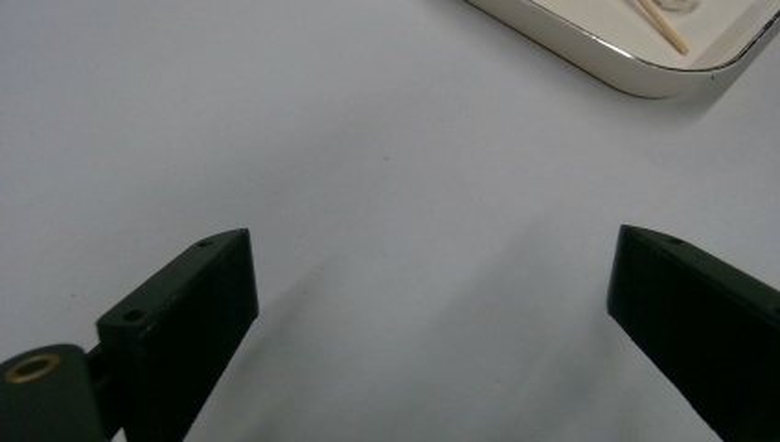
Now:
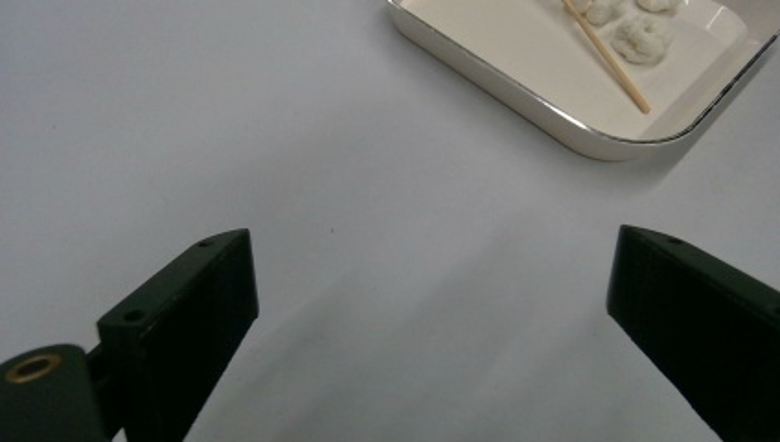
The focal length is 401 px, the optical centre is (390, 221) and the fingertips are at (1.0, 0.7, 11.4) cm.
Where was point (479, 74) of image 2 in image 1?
[520, 15]
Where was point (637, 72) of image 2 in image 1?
[674, 18]
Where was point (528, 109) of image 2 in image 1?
[571, 47]
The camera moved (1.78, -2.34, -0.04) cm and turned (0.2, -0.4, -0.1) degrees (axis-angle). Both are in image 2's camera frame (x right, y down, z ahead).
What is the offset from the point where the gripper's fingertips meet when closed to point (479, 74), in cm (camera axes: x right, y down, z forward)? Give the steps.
Same point in image 1: (520, 15)
Lens distortion: small
Corrected for the turn = (520, 15) rotated by (-0.2, 0.4, 0.1) degrees = (523, 17)
Parallax in y = 17 - 74 = -57 px
Pixels from centre = 17 - 221 = -204 px
Depth = (focal length × move down - pixels from centre × move ahead) / parallax = (401 × (-2.34) - (-204) × (-0.04)) / (-57) = (-938.34 - 8.16) / (-57) = -946.5 / (-57) = 16.6 cm
Right of the camera = (x - centre x) × depth / focal length = (479 - 390) × 16.6 / 401 = 3.7 cm
Down from the camera = (y - centre y) × depth / focal length = (74 - 221) × 16.6 / 401 = -6.1 cm
From the fingertips = (right, down, depth) - fingertips = (3.7, -6.1, 16.6) - (1.0, 0.7, 11.4) = (2.7, -6.8, 5.2) cm
Would closing now pinch that exact spot? no
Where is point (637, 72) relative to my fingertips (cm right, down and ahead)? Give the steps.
Same point in image 1: (674, 18)
Lens distortion: small
Corrected for the turn = (674, 18) rotated by (-0.2, 0.4, 0.1) degrees = (678, 19)
Parallax in y = 19 - 72 = -53 px
Pixels from centre = 19 - 221 = -202 px
Depth = (focal length × move down - pixels from centre × move ahead) / parallax = (401 × (-2.34) - (-202) × (-0.04)) / (-53) = (-938.34 - 8.08) / (-53) = -946.42 / (-53) = 17.9 cm
Right of the camera ≈ 11.2 cm
Down from the camera ≈ -6.7 cm
From the fingertips = (right, down, depth) - fingertips = (11.2, -6.7, 17.9) - (1.0, 0.7, 11.4) = (10.2, -7.4, 6.5) cm
Would closing now pinch that exact spot? no
